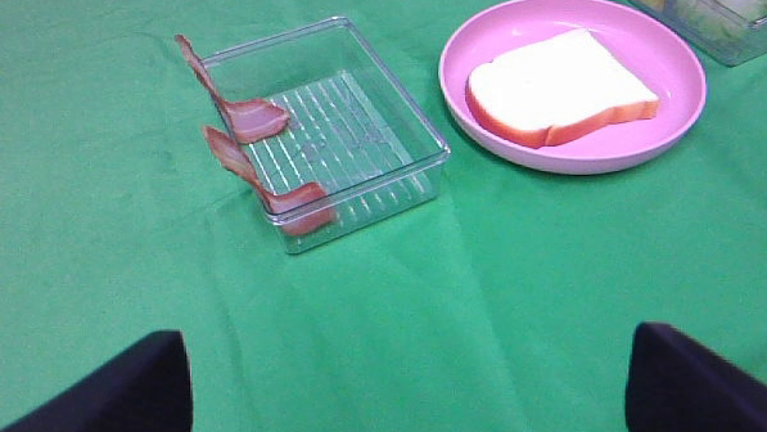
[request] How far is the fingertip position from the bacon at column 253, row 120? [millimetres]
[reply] 438 millimetres.
